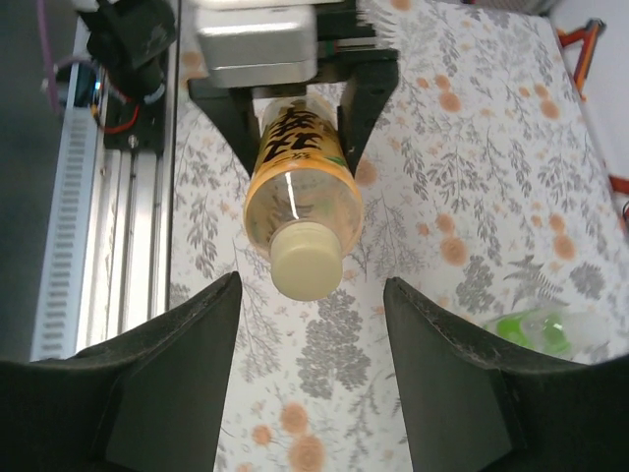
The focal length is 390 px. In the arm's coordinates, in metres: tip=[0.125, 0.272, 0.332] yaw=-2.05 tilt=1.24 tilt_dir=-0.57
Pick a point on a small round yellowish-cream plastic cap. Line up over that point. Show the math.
Small round yellowish-cream plastic cap: pixel (307, 256)
Going straight down, the gripper lands at: (309, 287)
Gap right in the picture ≈ -0.003 m
Gap up in the picture ≈ 0.010 m
Picture right, in the arm's axes = (cos(yaw), sin(yaw)) = (cos(-2.05), sin(-2.05)) = (-0.461, -0.887)
Picture up, in the arm's axes = (-sin(yaw), cos(yaw)) = (0.887, -0.461)
Move = gap right × picture right + gap up × picture up = -0.003 × (-0.461, -0.887) + 0.010 × (0.887, -0.461) = (0.010, -0.002) m
New position = tip + move = (0.125, 0.272) + (0.010, -0.002) = (0.135, 0.270) m
Length of the move = √(0.010² + (-0.002)²) = 0.010 m
Lined up to begin with (within 0.02 m)? 0.010 < 0.02, so yes
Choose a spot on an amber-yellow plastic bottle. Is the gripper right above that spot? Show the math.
Amber-yellow plastic bottle: pixel (305, 202)
Going straight down, the gripper lands at: (309, 287)
Gap right in the picture ≈ -0.002 m
Gap up in the picture ≈ 0.038 m
Picture right, in the arm's axes = (cos(yaw), sin(yaw)) = (cos(-2.05), sin(-2.05)) = (-0.461, -0.887)
Picture up, in the arm's axes = (-sin(yaw), cos(yaw)) = (0.887, -0.461)
Move = gap right × picture right + gap up × picture up = -0.002 × (-0.461, -0.887) + 0.038 × (0.887, -0.461) = (0.035, -0.016) m
New position = tip + move = (0.125, 0.272) + (0.035, -0.016) = (0.160, 0.256) m
Length of the move = √(0.035² + (-0.016)²) = 0.038 m
Lined up (within 0.02 m)? 0.038 ≥ 0.02, so no
